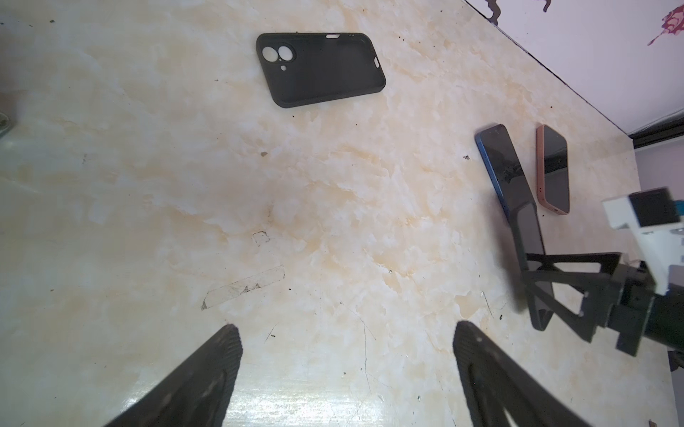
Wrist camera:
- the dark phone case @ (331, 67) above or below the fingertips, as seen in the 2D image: Above.
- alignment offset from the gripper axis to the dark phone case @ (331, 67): Left: 1cm, up: 10cm.
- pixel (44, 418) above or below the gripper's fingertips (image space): Below.
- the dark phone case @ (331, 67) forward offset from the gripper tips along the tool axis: 26cm.
